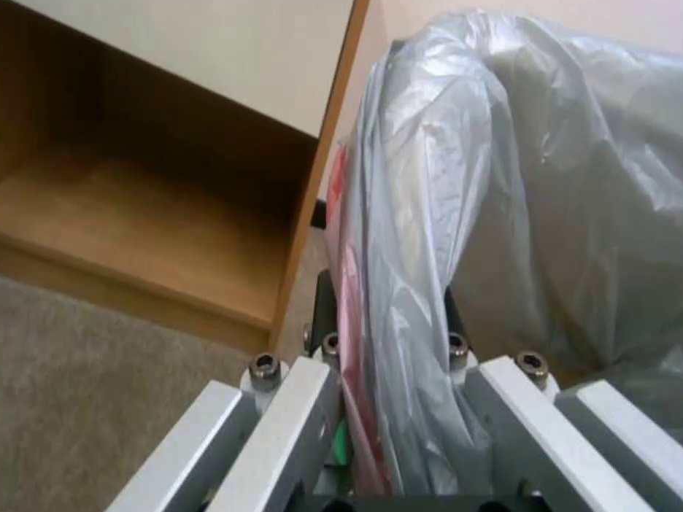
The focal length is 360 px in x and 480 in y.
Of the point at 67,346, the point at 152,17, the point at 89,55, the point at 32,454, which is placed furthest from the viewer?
the point at 89,55

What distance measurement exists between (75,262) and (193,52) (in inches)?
12.11

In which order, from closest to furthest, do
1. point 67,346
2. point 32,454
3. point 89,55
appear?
point 32,454 → point 67,346 → point 89,55

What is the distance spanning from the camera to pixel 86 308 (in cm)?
50.6

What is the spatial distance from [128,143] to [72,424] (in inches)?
15.02

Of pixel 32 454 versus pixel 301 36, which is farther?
pixel 32 454

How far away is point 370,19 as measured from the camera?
620 mm

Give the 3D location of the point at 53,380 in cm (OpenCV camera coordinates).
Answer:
(-35.2, 11.4, 43.4)

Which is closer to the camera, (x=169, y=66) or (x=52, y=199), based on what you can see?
(x=169, y=66)

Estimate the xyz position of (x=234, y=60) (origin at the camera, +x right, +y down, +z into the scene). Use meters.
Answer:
(-0.094, -0.129, 0.314)

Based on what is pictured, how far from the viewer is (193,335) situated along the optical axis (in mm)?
527

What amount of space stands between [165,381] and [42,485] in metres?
0.144

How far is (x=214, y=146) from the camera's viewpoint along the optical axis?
0.711 m

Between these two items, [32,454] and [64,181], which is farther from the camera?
[64,181]

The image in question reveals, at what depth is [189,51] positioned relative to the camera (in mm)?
313

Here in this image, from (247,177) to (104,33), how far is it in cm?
40.1

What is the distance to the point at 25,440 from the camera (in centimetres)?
38.5

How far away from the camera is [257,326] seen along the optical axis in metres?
0.504

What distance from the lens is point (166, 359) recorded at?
50.1 centimetres

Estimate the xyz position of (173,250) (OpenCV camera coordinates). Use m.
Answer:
(-0.248, -0.006, 0.527)

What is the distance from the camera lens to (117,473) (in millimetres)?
405

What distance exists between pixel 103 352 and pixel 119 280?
7.5 cm

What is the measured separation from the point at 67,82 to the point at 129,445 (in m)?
0.434
